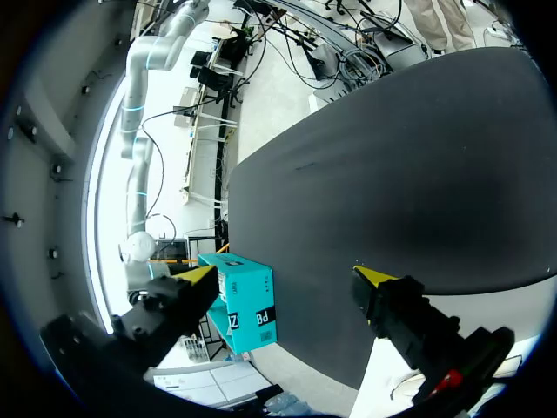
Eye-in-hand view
<question>distance from camera to the spot at pixel (186,247)? Report lengths in feet. Roughly is fine.</question>
<answer>8</answer>
<question>Report the depth value at the spot at pixel (157,137). Report lengths in feet. Roughly is fine.</question>
<answer>9</answer>
<question>Judging from the image, how far is the spot at pixel (157,137) from the spot at pixel (231,254)? Report lengths in feet. Roughly is fine.</question>
<answer>11</answer>
<question>Along the viewing direction, how far away is the spot at pixel (355,260)? Report lengths in feet. Roughly is fine.</question>
<answer>1</answer>
<question>In this picture, how far from the camera is the spot at pixel (180,104)? Report lengths in feet. Roughly is fine.</question>
<answer>10</answer>
